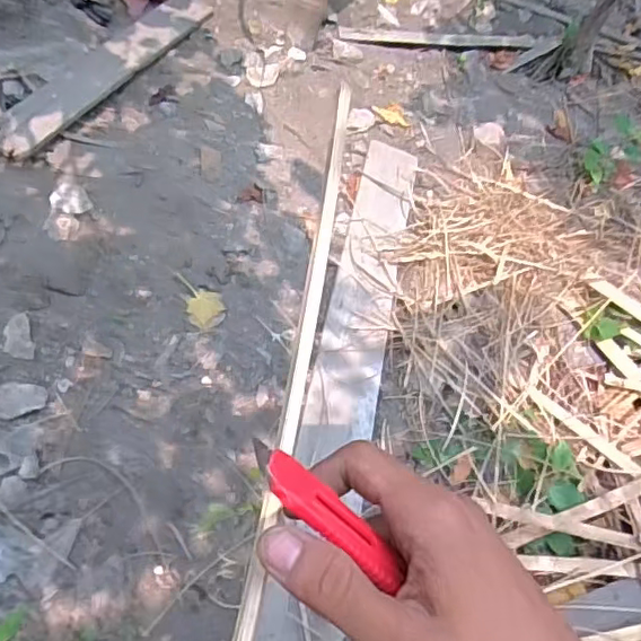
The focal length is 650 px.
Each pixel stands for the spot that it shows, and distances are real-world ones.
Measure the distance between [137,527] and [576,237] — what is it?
2.930 feet

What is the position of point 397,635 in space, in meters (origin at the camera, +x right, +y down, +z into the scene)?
(0.027, 0.110, 0.224)

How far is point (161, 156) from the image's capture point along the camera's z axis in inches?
45.65

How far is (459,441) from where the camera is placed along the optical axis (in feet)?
3.128

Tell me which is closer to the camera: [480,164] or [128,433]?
[128,433]

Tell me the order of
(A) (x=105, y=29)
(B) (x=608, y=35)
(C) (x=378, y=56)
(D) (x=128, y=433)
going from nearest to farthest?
1. (D) (x=128, y=433)
2. (A) (x=105, y=29)
3. (C) (x=378, y=56)
4. (B) (x=608, y=35)

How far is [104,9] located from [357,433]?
3.286ft

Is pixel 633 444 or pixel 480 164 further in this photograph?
pixel 480 164

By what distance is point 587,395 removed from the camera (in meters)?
1.017

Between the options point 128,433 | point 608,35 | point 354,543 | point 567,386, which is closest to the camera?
point 354,543

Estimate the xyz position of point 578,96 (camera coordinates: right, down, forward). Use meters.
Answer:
(0.583, -0.507, 1.459)

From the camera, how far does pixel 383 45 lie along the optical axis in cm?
144.2

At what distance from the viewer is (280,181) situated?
4.016 ft

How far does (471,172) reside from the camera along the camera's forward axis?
128.3cm

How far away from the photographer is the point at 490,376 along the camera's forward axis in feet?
3.264

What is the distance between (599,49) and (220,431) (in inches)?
52.51

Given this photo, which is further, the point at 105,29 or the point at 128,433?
the point at 105,29

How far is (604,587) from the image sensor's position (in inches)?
32.17

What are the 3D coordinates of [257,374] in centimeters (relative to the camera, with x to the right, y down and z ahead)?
(-9.8, 8.4, 101.2)

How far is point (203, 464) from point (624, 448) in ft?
2.029

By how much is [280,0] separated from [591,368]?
0.996 meters

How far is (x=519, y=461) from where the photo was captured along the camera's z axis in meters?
0.924

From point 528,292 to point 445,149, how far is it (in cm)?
39.0
